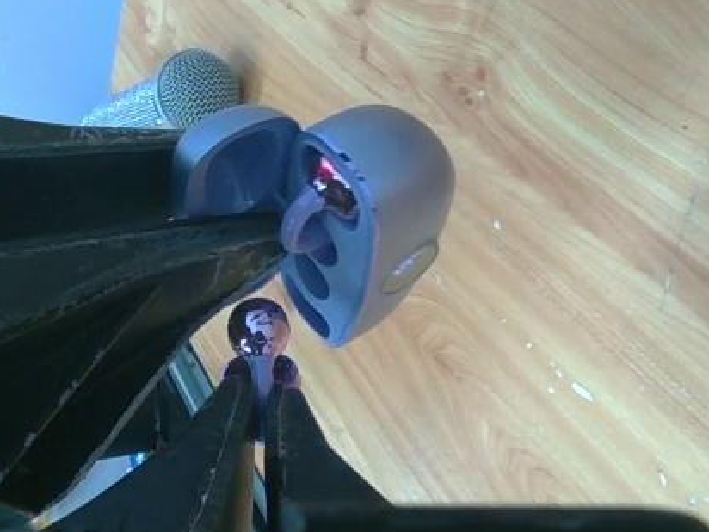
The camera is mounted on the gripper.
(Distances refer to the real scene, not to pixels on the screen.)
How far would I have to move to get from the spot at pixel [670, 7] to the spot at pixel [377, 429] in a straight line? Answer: about 216 mm
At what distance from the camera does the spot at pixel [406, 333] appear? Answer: about 336 mm
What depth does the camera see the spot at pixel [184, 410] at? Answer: about 543 mm
